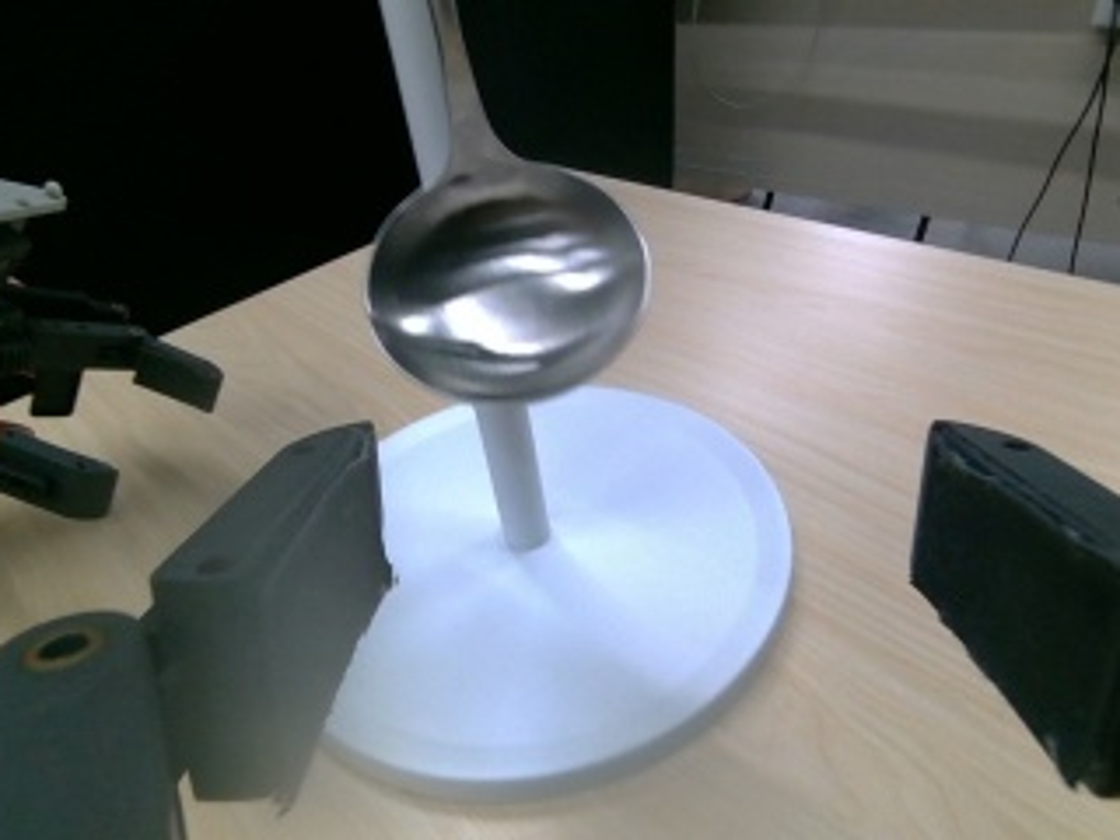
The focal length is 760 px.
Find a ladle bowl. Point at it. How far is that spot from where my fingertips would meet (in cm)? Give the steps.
Where the fingertips would meet: at (643, 463), depth ≈ 11.2 cm
Ladle bowl: at (509, 292), depth ≈ 18.3 cm
Forward = object depth − fingertip depth = 18.3 − 11.2 = 7.1 cm
Right of the fingertips ≈ -2.7 cm
Down from the fingertips ≈ -3.7 cm
Straight-line distance = √(forward² + right² + down²) = √(7.1² + (-2.7)² + (-3.7)²) = 8.4 cm
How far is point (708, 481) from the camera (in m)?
0.321
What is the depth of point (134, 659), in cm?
5.8
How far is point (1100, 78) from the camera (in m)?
1.201
